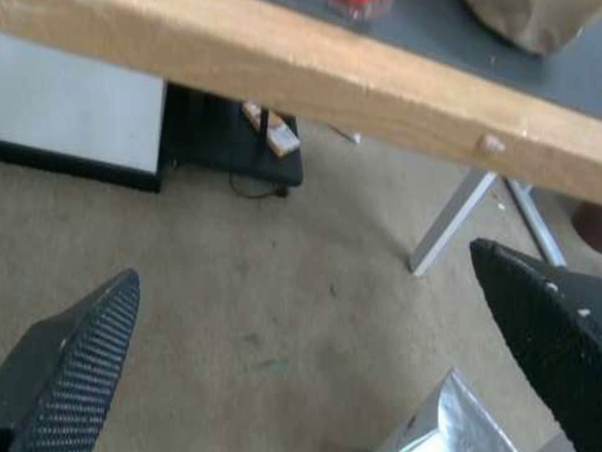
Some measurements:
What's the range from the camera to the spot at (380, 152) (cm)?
153.3 centimeters
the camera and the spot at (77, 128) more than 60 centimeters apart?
Yes
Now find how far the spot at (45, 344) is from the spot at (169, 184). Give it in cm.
103.2 centimeters
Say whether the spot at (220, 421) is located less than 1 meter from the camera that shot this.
Yes
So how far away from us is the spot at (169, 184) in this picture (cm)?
106.6 centimeters
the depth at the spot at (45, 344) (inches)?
3.3 inches
